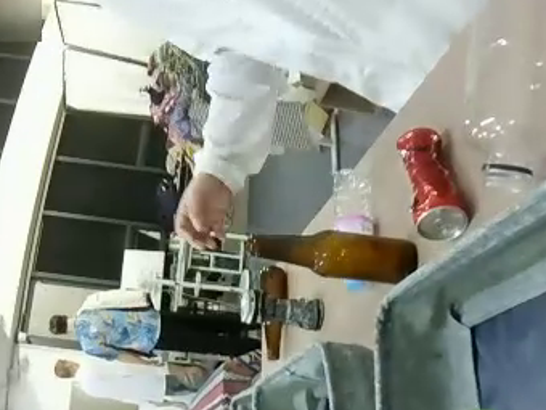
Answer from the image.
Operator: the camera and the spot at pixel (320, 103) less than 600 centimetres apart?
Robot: yes
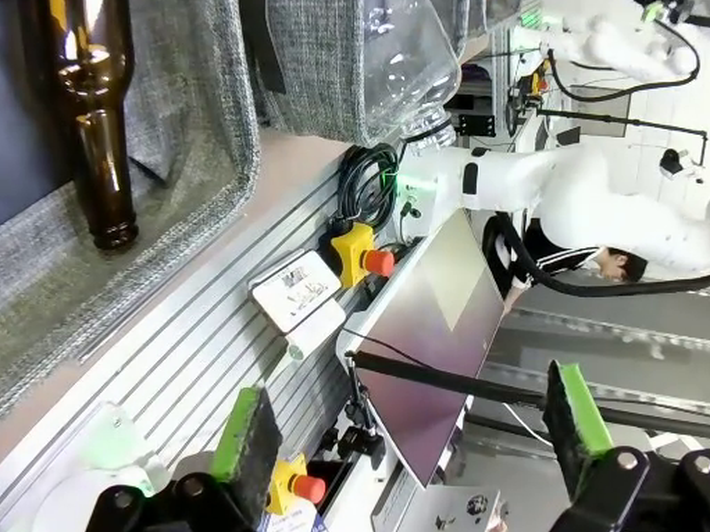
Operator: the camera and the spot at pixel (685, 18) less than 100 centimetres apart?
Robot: yes
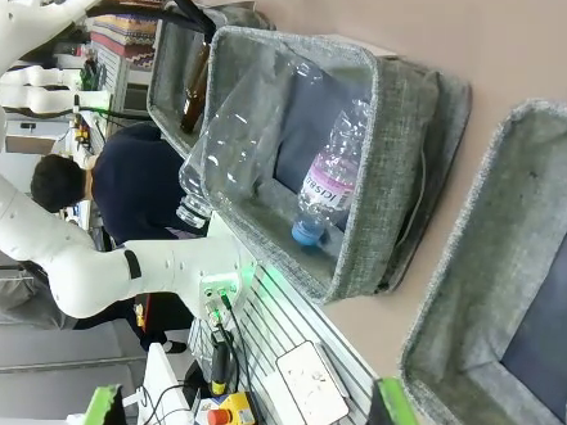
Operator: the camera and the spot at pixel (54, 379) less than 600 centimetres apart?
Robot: yes
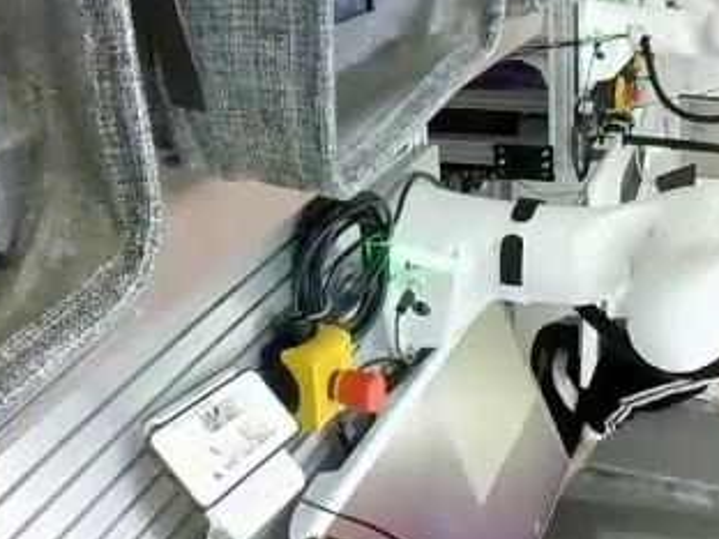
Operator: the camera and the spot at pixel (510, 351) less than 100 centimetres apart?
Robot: no
